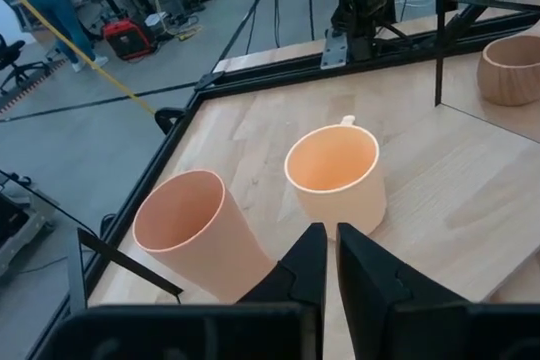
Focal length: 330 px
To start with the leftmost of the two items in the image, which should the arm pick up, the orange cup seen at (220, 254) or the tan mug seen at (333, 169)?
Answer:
the orange cup
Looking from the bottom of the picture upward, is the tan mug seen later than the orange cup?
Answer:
yes
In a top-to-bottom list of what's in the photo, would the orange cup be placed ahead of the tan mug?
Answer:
no
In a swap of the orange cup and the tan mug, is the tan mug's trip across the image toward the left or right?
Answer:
left
